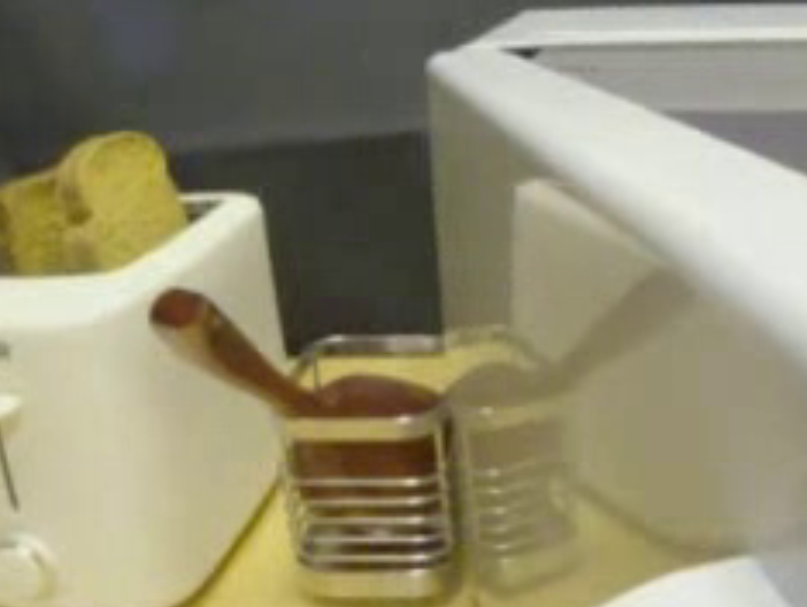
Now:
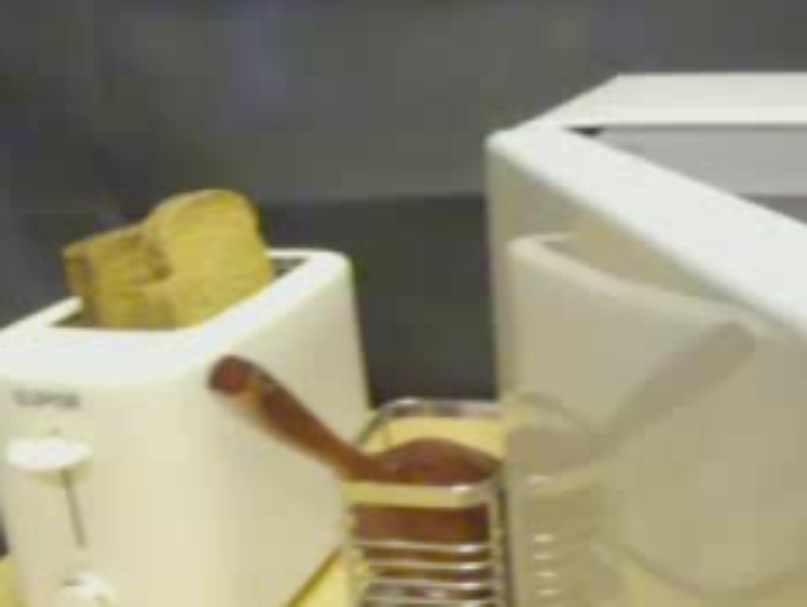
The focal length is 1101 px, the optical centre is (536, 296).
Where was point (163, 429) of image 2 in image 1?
[95, 375]
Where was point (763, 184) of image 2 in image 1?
[688, 101]
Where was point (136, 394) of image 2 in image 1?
[65, 339]
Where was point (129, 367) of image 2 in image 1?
[56, 311]
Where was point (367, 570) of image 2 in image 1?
[307, 511]
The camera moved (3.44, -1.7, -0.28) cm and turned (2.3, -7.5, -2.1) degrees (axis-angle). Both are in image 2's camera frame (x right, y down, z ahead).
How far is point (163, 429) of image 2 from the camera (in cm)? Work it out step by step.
Match in image 1: (95, 375)
Lens distortion: too large to triangulate
Depth by eye ~ 45.5 cm
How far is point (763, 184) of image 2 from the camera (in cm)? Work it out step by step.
Match in image 1: (688, 101)
Lens distortion: too large to triangulate
Depth by eye ~ 39.4 cm
